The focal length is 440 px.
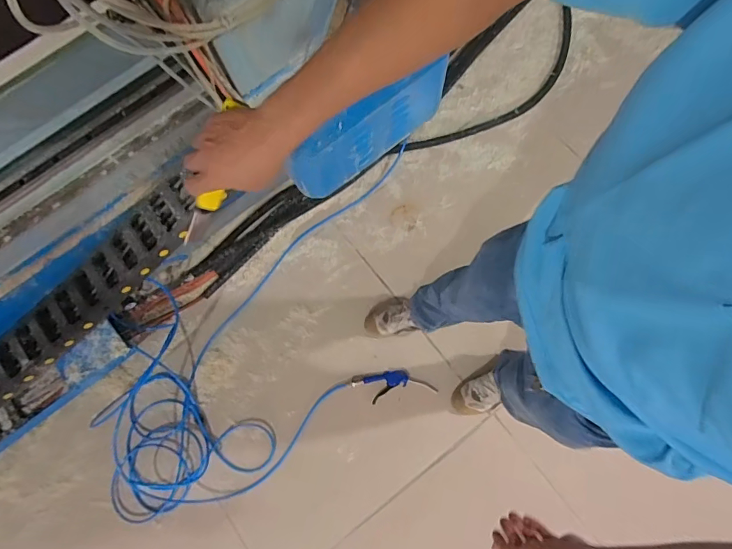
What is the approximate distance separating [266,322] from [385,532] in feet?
2.376

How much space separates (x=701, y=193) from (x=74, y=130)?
1029 millimetres

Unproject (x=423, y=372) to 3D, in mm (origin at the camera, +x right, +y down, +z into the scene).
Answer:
(180, 306, 1386)

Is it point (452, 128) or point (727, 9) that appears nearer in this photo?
point (727, 9)

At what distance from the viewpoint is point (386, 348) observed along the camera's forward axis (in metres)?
1.418

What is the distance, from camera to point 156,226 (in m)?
1.001

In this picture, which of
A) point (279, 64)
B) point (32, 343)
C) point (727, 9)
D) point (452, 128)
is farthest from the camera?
point (452, 128)

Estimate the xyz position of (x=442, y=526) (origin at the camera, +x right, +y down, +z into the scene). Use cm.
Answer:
(23.0, 75.6, 133.1)

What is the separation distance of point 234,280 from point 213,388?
35.1cm

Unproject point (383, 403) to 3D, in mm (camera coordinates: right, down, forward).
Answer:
(55, 392, 1353)

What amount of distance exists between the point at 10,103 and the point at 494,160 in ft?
4.375

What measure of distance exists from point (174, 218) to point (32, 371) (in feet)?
1.670

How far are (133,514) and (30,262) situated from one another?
2.572 ft

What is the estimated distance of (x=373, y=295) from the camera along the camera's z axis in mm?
1454

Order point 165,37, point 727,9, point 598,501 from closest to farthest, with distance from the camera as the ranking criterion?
point 727,9 < point 165,37 < point 598,501

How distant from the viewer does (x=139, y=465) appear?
51.42 inches

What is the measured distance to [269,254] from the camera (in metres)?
1.507

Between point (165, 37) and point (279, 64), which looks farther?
point (279, 64)

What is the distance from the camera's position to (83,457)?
52.92 inches

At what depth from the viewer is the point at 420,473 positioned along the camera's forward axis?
1.353 m

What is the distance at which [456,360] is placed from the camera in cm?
140.6

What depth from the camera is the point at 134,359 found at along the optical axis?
4.491ft

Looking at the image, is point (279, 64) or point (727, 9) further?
point (279, 64)
